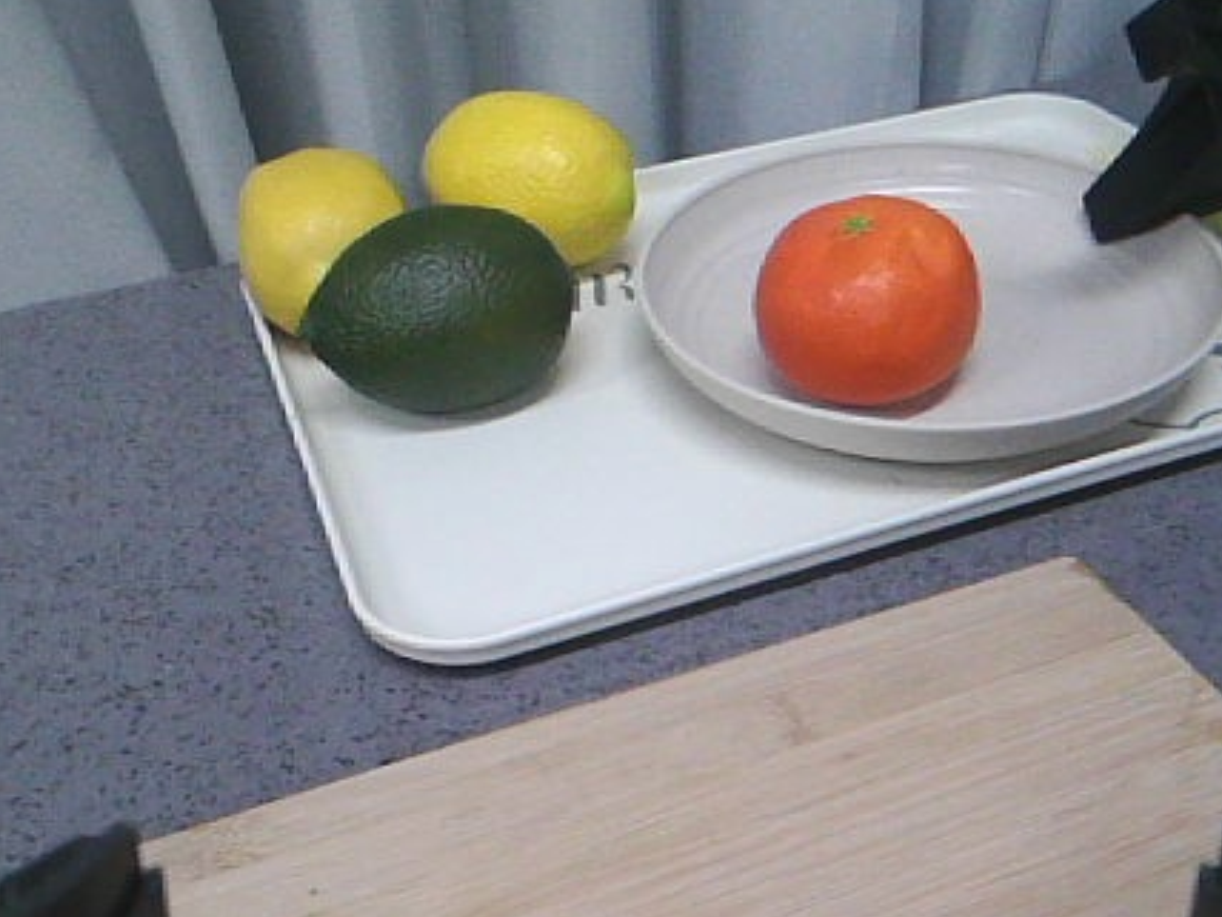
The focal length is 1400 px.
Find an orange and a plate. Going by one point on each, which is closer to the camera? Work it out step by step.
Orange: at (866, 284), depth ≈ 44.0 cm
Plate: at (1094, 327), depth ≈ 49.5 cm
Compare the depths: 44.0 < 49.5
Answer: orange
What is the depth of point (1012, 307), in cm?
51.0
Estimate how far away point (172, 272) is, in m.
0.56
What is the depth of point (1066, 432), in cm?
42.2
